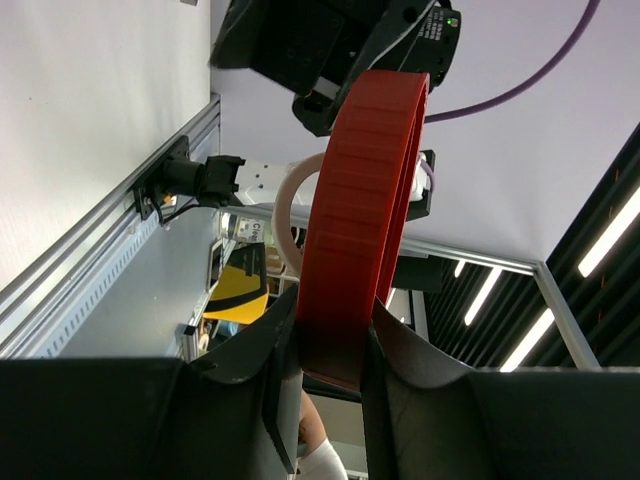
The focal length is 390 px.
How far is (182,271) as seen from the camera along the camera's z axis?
0.887 m

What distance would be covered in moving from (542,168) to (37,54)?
3.118ft

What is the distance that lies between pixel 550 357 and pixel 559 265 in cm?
67.0

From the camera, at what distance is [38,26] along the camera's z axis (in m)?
0.350

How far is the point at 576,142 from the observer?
0.859 meters

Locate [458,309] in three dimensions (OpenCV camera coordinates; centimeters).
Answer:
(143.4, 74.0, 418.8)

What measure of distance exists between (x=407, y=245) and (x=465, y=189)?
22.4 cm

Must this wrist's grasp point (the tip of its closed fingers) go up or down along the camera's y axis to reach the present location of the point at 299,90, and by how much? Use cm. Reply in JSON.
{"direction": "up", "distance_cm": 10.8}

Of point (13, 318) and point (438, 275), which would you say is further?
point (438, 275)

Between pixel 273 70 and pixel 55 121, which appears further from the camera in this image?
pixel 55 121

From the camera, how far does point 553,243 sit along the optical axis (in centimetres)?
104.3

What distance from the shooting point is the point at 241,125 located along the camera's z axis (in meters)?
0.948

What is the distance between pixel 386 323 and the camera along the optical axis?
0.100m

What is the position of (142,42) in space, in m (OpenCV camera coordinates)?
(-0.248, -0.269, 0.525)

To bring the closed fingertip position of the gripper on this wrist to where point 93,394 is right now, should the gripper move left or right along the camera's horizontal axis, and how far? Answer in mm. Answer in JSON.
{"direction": "left", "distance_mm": 21}

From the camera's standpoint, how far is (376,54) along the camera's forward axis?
0.195m

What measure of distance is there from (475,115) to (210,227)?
702 mm

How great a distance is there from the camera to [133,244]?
618 millimetres

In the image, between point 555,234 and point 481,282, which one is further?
point 481,282

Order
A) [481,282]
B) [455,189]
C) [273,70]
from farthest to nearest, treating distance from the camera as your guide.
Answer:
1. [481,282]
2. [455,189]
3. [273,70]

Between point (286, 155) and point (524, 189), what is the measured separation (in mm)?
591

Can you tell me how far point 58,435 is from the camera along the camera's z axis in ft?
0.102

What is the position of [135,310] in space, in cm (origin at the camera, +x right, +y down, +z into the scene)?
(-33.0, 12.2, 67.7)

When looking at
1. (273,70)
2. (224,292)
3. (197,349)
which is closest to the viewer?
(273,70)

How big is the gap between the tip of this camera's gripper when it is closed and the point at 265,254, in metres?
1.467

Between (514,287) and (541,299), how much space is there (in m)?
0.379

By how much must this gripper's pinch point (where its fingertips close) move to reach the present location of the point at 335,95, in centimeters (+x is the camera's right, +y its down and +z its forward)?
(0.5, -10.7, 8.7)
